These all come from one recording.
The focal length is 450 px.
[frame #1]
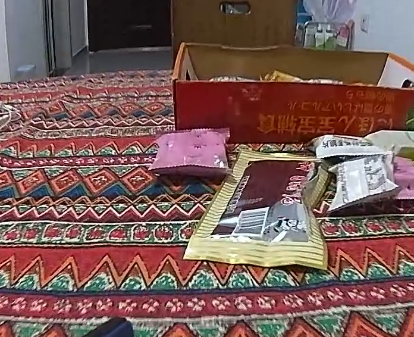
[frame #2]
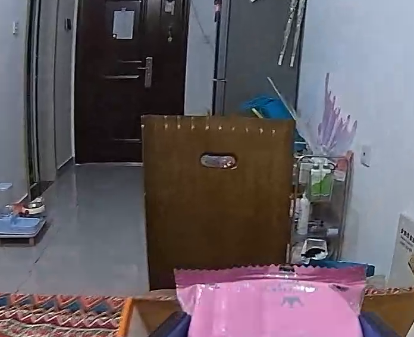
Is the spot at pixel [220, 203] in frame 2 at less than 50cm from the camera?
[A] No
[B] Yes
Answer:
[A] No
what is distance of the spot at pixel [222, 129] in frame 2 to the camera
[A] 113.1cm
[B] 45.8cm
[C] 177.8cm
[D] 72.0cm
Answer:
[A] 113.1cm
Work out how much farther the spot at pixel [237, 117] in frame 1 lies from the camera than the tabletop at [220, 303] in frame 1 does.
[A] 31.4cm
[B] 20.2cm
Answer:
[B] 20.2cm
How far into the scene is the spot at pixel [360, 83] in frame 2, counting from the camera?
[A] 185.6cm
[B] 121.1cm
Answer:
[A] 185.6cm
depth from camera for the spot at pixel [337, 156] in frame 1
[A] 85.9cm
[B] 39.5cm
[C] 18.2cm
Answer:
[B] 39.5cm
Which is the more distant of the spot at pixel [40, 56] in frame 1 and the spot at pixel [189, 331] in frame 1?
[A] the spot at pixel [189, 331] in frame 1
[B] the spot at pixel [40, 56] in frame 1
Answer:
[B] the spot at pixel [40, 56] in frame 1
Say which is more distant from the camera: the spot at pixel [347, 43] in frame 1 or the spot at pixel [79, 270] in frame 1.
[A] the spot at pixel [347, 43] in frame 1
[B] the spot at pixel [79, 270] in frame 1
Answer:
[A] the spot at pixel [347, 43] in frame 1
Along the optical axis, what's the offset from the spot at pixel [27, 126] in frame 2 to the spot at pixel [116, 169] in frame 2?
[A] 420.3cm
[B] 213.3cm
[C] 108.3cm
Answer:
[C] 108.3cm
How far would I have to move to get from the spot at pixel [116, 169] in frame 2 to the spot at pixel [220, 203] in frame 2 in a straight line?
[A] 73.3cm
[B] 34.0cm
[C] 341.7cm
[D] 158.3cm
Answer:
[C] 341.7cm
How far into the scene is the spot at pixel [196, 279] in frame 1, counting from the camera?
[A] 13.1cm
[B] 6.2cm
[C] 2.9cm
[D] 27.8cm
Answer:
[D] 27.8cm
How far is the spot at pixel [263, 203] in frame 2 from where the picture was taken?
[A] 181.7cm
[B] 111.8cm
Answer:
[B] 111.8cm
